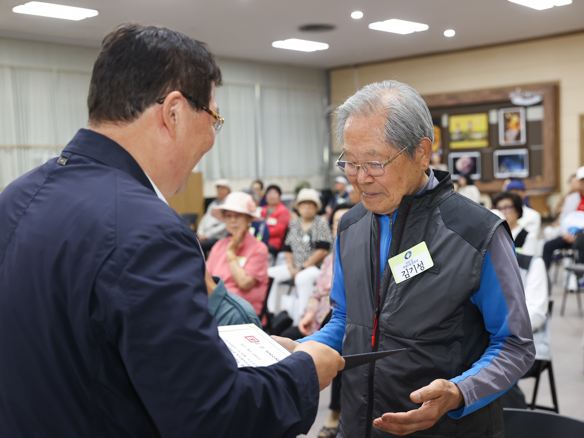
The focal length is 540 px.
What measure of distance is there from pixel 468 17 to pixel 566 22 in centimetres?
193

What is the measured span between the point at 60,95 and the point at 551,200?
9.54 m

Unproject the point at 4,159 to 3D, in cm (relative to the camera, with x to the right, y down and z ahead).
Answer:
(-496, -103, 922)

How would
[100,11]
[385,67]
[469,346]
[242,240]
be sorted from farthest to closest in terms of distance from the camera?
[385,67] > [100,11] > [242,240] > [469,346]

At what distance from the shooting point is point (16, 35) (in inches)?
361

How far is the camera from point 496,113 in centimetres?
1118

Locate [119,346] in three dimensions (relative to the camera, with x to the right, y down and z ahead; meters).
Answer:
(-0.24, 0.17, 0.74)

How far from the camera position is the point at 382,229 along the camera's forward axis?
1500 mm

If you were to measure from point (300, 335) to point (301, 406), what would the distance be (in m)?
2.85

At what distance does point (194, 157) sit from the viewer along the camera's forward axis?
0.94 metres

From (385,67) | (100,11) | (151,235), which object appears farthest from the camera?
(385,67)

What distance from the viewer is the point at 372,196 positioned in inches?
56.1

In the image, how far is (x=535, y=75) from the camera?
34.7 ft

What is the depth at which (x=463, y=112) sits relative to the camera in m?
11.6

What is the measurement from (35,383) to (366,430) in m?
0.88

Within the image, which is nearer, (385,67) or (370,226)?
(370,226)

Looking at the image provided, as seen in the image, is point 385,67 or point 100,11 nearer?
point 100,11

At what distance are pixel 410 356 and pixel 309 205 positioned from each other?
4.66m

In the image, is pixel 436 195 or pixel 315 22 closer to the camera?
pixel 436 195

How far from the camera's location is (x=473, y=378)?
1261mm

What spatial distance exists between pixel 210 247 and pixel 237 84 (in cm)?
613

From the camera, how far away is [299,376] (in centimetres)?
87

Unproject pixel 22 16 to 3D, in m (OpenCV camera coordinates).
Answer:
(-4.06, -3.05, 8.08)
